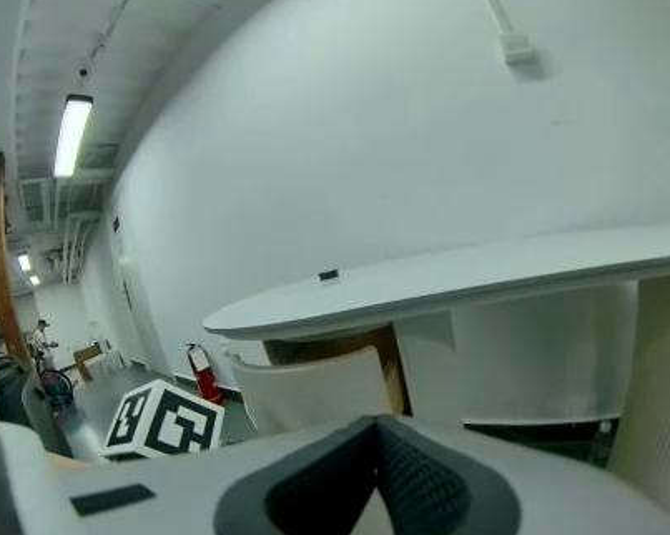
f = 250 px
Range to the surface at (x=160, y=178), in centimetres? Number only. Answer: 160.0
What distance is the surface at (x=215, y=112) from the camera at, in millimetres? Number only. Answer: 1188
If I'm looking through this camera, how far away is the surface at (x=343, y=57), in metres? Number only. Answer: 0.792
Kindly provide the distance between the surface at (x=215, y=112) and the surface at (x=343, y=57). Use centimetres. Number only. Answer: 75.7
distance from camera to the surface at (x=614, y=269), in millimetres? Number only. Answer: 154
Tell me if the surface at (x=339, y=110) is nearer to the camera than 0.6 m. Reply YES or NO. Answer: NO
